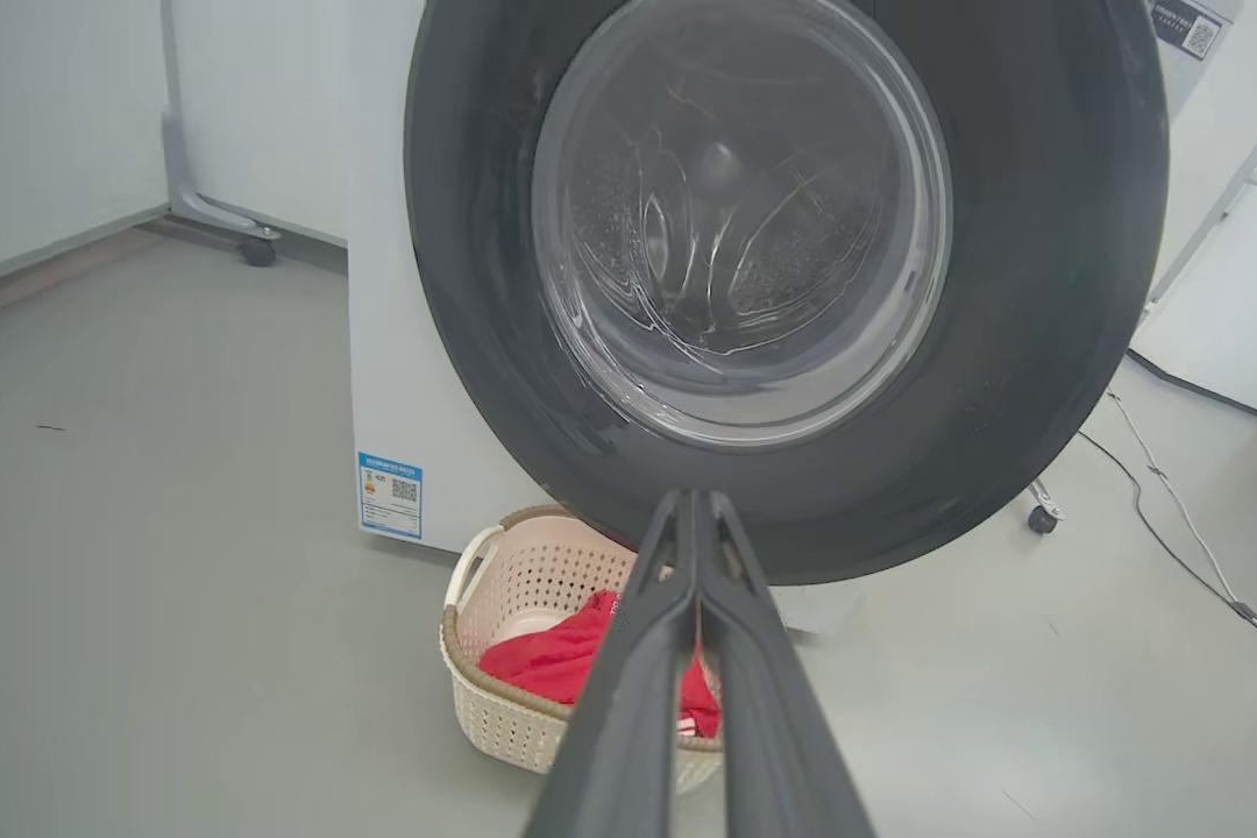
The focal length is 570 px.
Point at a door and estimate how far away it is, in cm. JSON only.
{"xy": [1036, 350], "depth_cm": 30.9}
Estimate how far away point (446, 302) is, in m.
0.44
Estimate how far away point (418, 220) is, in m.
0.42
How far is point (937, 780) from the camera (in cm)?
65.8
